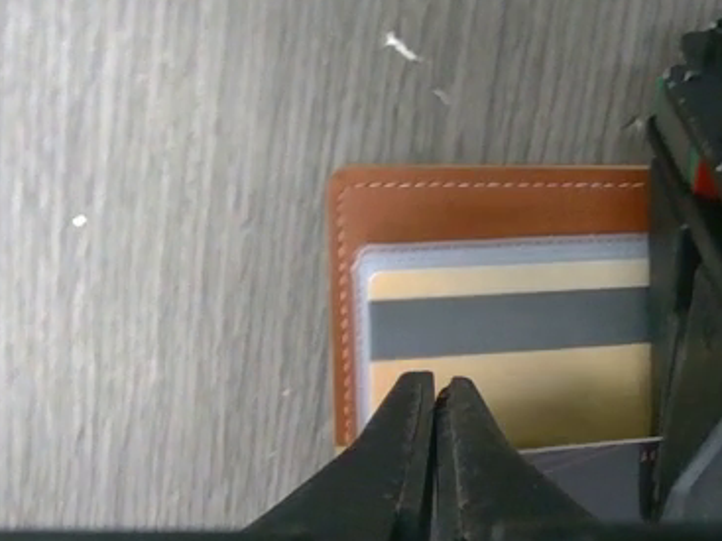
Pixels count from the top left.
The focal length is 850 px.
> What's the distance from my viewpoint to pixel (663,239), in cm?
~14.8cm
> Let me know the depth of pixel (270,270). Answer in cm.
~17.7cm
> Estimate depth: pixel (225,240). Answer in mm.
~175mm
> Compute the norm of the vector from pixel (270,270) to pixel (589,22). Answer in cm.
~8.1cm
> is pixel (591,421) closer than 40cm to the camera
Yes
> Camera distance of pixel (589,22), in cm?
~16.8cm
